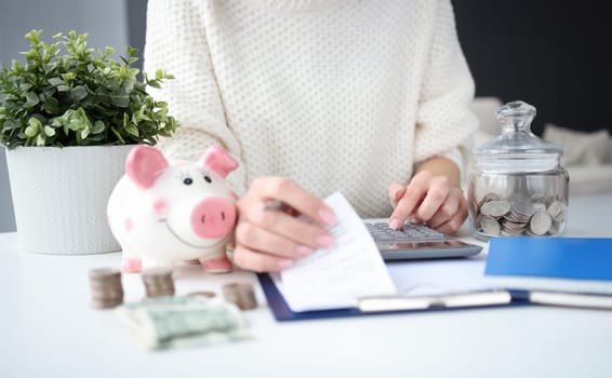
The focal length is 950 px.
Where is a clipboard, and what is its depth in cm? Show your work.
Pixel: (409, 300)
Endpoints: (268, 305), (528, 298)
Span in pixels = sqrt((528 - 268)^2 + (305 - 298)^2) = 260 px
True span: about 19.6 cm
Depth = focal length * true span / span in pixels = 950 * 19.6 / 260 = 71.6 cm
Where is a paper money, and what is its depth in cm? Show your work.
Pixel: (183, 322)
Endpoints: (119, 318), (245, 324)
Span in pixels = sqrt((245 - 119)^2 + (324 - 318)^2) = 126 px
True span: about 8.7 cm
Depth = focal length * true span / span in pixels = 950 * 8.7 / 126 = 65.6 cm
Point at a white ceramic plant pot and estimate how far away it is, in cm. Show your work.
Pixel: (65, 197)
Endpoints: (51, 253), (77, 147)
Span in pixels = sqrt((77 - 51)^2 + (253 - 147)^2) = 109 px
True span: about 10.8 cm
Depth = focal length * true span / span in pixels = 950 * 10.8 / 109 = 94.1 cm
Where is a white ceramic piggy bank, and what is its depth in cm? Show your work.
Pixel: (173, 211)
Endpoints: (109, 221), (236, 199)
Span in pixels = sqrt((236 - 109)^2 + (221 - 199)^2) = 129 px
True span: about 10.5 cm
Depth = focal length * true span / span in pixels = 950 * 10.5 / 129 = 77.3 cm
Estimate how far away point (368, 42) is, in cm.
128.5
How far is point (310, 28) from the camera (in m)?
1.238
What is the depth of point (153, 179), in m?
0.775
